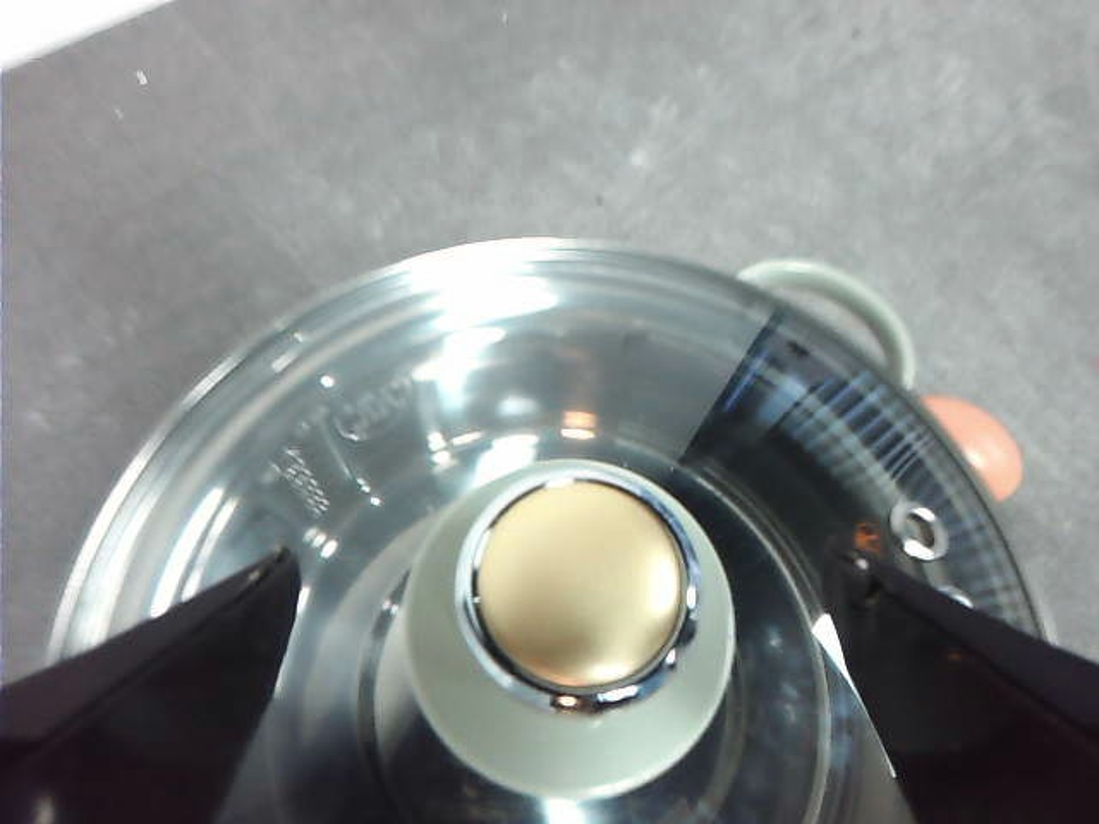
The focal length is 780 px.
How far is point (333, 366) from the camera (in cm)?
22.6
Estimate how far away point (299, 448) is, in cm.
22.8
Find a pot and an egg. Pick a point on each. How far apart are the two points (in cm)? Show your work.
Pot: at (842, 301), depth ≈ 26.3 cm
Egg: at (983, 443), depth ≈ 33.7 cm
Difference in the image plane ≈ 10.1 cm
Depth difference = 33.7 - 26.3 = 7.4 cm
Total distance = √(difference in the image plane² + depth difference²) = √(10.1² + 7.4²) = 12.5 cm
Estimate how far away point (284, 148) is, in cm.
43.5
